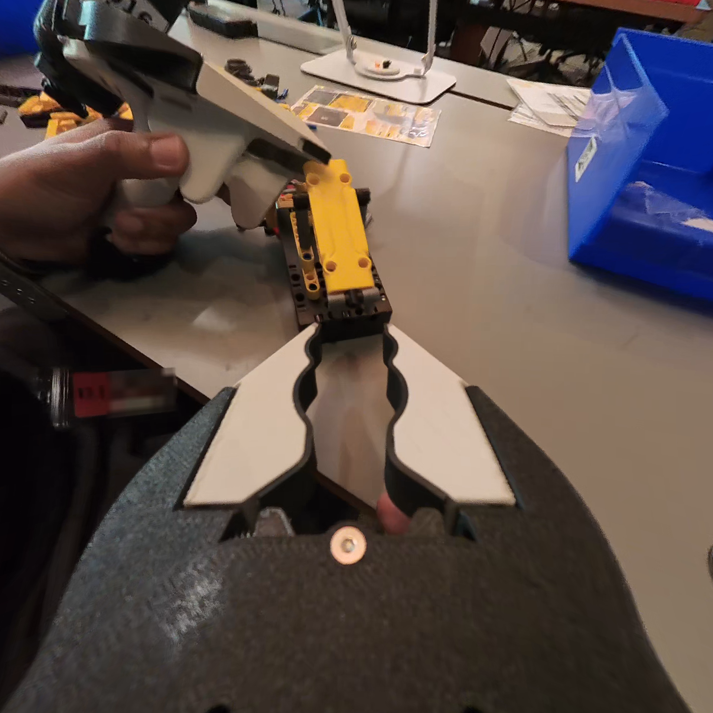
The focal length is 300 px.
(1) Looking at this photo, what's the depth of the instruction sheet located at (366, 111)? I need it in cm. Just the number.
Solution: 40.6
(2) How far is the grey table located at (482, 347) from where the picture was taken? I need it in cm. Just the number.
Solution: 20.0
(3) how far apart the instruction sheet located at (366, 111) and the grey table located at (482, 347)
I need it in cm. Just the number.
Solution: 39.1
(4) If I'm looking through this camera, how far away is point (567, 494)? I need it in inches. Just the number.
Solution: 2.5
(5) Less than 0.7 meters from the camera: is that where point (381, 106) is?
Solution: Yes.
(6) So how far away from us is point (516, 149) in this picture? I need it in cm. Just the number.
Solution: 37.4
